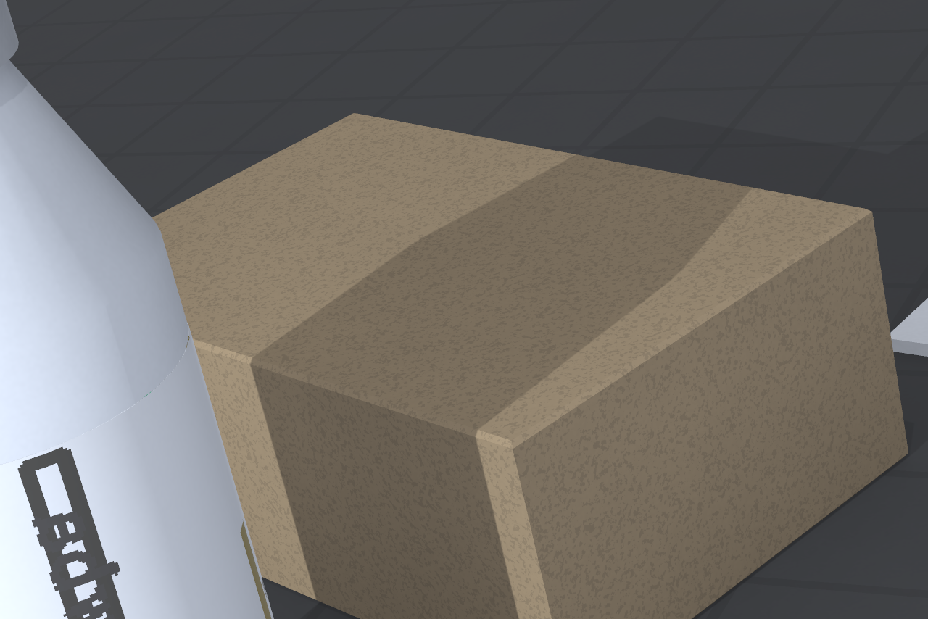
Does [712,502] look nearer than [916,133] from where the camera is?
Yes

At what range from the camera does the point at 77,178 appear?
29.2 centimetres

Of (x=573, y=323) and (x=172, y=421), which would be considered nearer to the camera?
(x=172, y=421)

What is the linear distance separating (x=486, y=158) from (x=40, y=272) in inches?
6.61

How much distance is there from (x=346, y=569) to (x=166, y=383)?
9.9cm

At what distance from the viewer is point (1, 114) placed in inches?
11.26

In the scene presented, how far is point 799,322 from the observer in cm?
37.8

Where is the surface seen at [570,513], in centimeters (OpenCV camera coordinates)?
(1.6, 3.0, 34.9)

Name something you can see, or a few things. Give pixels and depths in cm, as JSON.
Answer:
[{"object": "box", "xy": [528, 372], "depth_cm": 35.8}]

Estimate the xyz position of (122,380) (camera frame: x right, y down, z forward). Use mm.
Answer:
(-42, 9, 292)

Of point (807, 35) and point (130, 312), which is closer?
point (130, 312)

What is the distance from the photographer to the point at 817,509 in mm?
390

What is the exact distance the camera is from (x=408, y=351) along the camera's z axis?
37.3 centimetres

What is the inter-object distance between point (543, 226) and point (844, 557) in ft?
0.251

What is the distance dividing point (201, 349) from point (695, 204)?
87 millimetres

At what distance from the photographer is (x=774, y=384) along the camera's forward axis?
0.376m

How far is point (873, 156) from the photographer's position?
20.61 inches

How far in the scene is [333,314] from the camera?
39.2 cm
